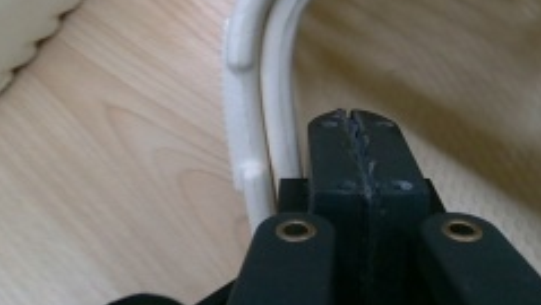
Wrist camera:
[INFO] front-most of the spot at pixel (408, 175), the spot at pixel (426, 105): the spot at pixel (408, 175)
[INFO] the cream perforated foam clog at (462, 25) depth (from camera): 0.176 metres
[INFO] the spot at pixel (69, 190) depth estimate: 0.201 metres
[INFO] depth reading for the spot at pixel (315, 297): 0.061 metres
